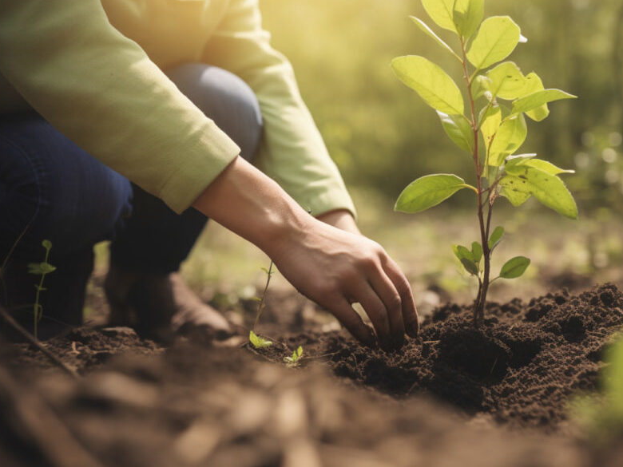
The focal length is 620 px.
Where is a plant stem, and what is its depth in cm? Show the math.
Location: (478, 200)
Endpoints: (464, 38), (481, 323)
Span in pixels = √((481 - 464)² + (323 - 38)²) = 286 px
True span ≈ 27.6 cm
Distance from the camera = focal length × true span / span in pixels = 620 × 27.6 / 286 = 59.8 cm
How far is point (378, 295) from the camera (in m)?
0.53
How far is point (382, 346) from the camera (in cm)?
58.1
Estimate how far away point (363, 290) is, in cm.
51.9
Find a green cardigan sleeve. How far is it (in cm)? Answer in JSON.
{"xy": [276, 102], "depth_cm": 81.8}
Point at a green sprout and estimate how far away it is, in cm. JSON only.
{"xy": [482, 120], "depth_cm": 55.6}
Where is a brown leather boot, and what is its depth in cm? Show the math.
Location: (160, 306)
Endpoints: (104, 288), (232, 330)
Span in pixels = √((232 - 104)² + (330 - 288)²) = 135 px
True span ≈ 18.1 cm
Distance from the camera = focal length × true span / span in pixels = 620 × 18.1 / 135 = 83.1 cm
